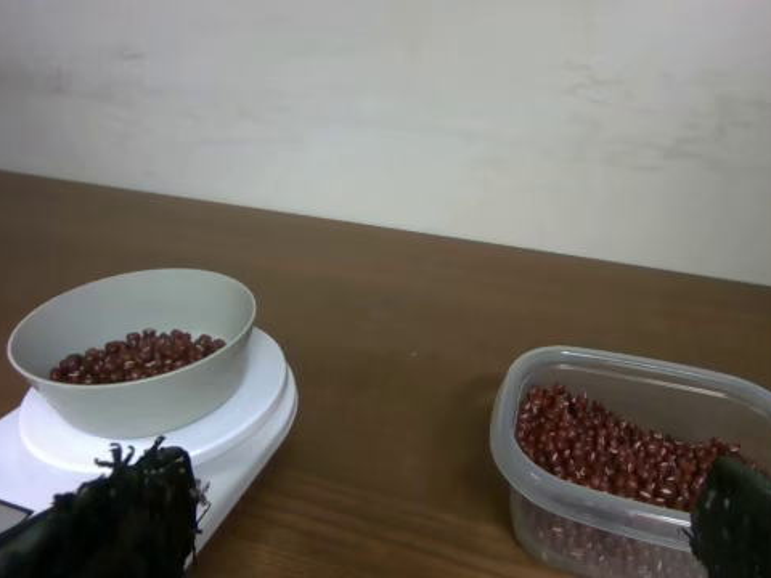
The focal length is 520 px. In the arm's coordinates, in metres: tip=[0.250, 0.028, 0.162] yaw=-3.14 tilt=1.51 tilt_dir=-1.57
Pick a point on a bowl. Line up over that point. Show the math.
Bowl: at (188, 299)
Going straight down, the gripper lands: below the image
Offset right in the image ≈ -0.171 m
Offset up in the image ≈ 0.228 m
Image right, in the arm's axes = (cos(yaw), sin(yaw)) = (cos(-3.14), sin(-3.14)) = (-1.000, -0.002)
Image up, in the arm's axes = (-sin(yaw), cos(yaw)) = (0.002, -1.000)
Move = offset right × image right + offset up × image up = -0.171 × (-1.000, -0.002) + 0.228 × (0.002, -1.000) = (0.171, -0.228) m
Goal = tip + move = (0.250, 0.028) + (0.171, -0.228) = (0.421, -0.200) m
Distance to move = √(0.171² + (-0.228)²) = 0.285 m
Lined up before moving (within 0.02 m)? 0.285 ≥ 0.02, so no
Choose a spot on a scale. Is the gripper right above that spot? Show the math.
Scale: at (24, 463)
Going straight down, the gripper lands: below the image
Offset right in the image ≈ -0.218 m
Offset up in the image ≈ 0.126 m
Image right, in the arm's axes = (cos(yaw), sin(yaw)) = (cos(-3.14), sin(-3.14)) = (-1.000, -0.002)
Image up, in the arm's axes = (-sin(yaw), cos(yaw)) = (0.002, -1.000)
Move = offset right × image right + offset up × image up = -0.218 × (-1.000, -0.002) + 0.126 × (0.002, -1.000) = (0.218, -0.126) m
Goal = tip + move = (0.250, 0.028) + (0.218, -0.126) = (0.468, -0.098) m
Distance to move = √(0.218² + (-0.126)²) = 0.252 m
Lined up (within 0.02 m)? 0.252 ≥ 0.02, so no
